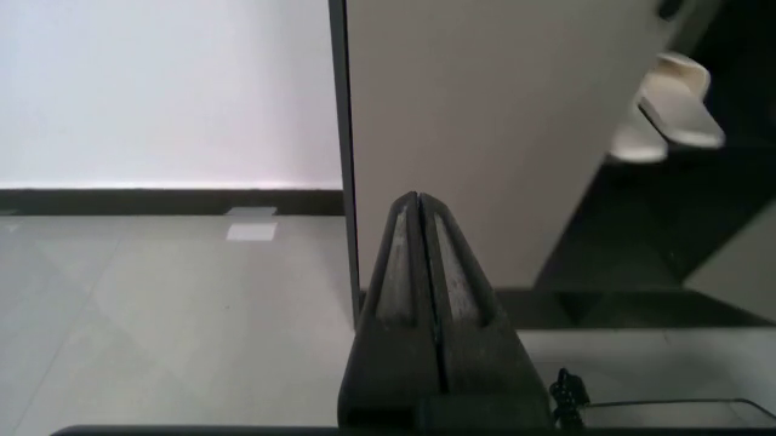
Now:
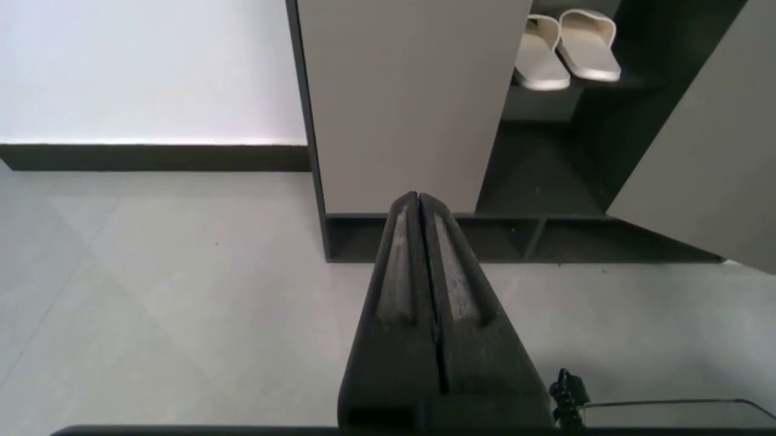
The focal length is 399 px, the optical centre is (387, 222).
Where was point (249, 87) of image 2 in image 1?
[268, 130]
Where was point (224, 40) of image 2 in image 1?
[241, 81]
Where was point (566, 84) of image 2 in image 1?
[663, 154]
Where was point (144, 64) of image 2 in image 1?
[150, 106]
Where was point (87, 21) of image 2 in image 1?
[85, 60]
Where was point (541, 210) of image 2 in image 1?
[607, 281]
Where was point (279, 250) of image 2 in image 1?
[302, 313]
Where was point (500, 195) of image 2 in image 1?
[559, 263]
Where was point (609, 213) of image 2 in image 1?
[686, 285]
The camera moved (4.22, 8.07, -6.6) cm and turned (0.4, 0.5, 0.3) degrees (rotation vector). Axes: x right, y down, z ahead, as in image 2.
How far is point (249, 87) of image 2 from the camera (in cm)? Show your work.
In image 1: (268, 130)
Lens distortion: small
Without the rotation = (268, 130) rotated by (-0.4, -0.5, -0.3) degrees = (264, 133)
Shift in y = 133 − 87 = 46 px
Pixels from centre = 133 − 222 = -89 px
Depth = (focal length × move down − pixels from centre × move ahead) / shift = (399 × 8.07 − (-89) × (-6.6)) / 46 = (3219.93 − 587.4) / 46 = 2632.53 / 46 = 57.2 cm
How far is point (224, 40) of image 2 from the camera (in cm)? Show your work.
In image 1: (241, 81)
Lens distortion: small
Without the rotation = (241, 81) rotated by (-0.4, -0.5, -0.3) degrees = (237, 84)
Shift in y = 84 − 40 = 44 px
Pixels from centre = 84 − 222 = -138 px
Depth = (focal length × move down − pixels from centre × move ahead) / shift = (399 × 8.07 − (-138) × (-6.6)) / 44 = (3219.93 − 910.8) / 44 = 2309.13 / 44 = 52.5 cm
